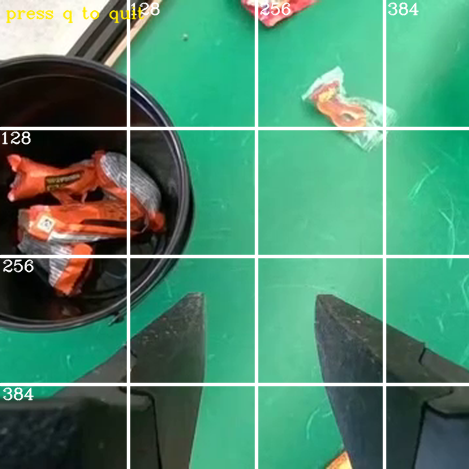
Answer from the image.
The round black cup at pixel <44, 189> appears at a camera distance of twenty-eight centimetres.
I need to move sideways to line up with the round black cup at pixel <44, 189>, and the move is thirteen centimetres left.
